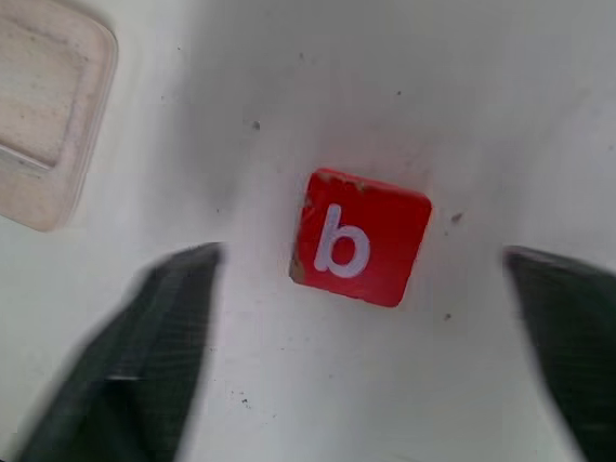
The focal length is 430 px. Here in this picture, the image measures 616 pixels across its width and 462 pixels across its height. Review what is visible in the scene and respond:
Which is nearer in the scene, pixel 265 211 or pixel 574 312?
pixel 574 312

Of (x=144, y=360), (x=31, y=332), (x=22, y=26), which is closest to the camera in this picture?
(x=144, y=360)

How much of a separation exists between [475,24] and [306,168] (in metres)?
0.057

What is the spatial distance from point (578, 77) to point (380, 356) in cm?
9.5

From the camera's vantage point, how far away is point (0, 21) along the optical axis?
110 millimetres

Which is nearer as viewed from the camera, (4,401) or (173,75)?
(173,75)

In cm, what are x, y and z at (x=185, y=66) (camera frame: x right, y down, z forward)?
(-3.4, -4.6, 11.6)

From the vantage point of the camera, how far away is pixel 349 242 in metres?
0.107

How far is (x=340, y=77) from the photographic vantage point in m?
0.115

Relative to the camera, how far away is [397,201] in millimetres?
104

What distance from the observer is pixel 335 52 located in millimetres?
113

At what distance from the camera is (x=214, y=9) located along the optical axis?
112 mm

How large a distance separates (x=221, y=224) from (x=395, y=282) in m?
0.054

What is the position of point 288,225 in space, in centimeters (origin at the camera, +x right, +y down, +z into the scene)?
(-0.6, -0.2, 12.6)

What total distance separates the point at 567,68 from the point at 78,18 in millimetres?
130

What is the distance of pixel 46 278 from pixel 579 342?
144 millimetres

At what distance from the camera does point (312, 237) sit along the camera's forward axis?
0.107 m

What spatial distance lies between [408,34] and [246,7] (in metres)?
0.043

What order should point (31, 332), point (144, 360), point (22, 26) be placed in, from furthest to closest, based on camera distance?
point (31, 332) > point (22, 26) > point (144, 360)

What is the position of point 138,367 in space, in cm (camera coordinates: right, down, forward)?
(-2.4, 1.9, 5.9)

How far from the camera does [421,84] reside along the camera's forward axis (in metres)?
0.114

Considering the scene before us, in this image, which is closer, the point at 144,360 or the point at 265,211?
the point at 144,360

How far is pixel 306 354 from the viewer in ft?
0.450
